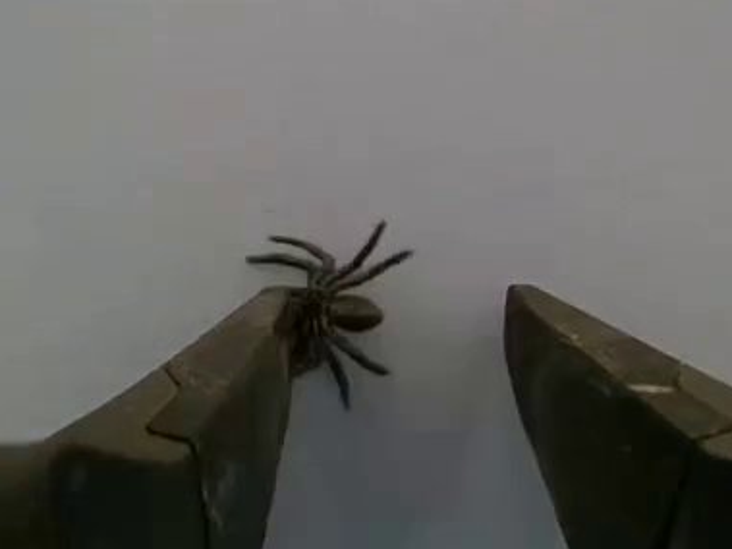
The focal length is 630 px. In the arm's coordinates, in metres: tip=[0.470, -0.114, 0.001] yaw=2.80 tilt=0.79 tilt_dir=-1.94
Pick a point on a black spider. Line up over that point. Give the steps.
Black spider: pixel (329, 306)
Where the gripper would land: (394, 324)
Error right in the image ≈ -0.011 m
Error up in the image ≈ 0.002 m
Image right, in the arm's axes = (cos(yaw), sin(yaw)) = (cos(2.80), sin(2.80)) = (-0.942, 0.335)
Image up, in the arm's axes = (-sin(yaw), cos(yaw)) = (-0.335, -0.942)
Move = error right · image right + error up · image up = -0.011 · (-0.942, 0.335) + 0.002 · (-0.335, -0.942) = (0.010, -0.006) m
Target = tip + move = (0.470, -0.114) + (0.010, -0.006) = (0.480, -0.120) m
Length of the move = √(0.010² + (-0.006)²) = 0.012 m
Lined up already (within 0.02 m)? 0.012 < 0.02, so yes
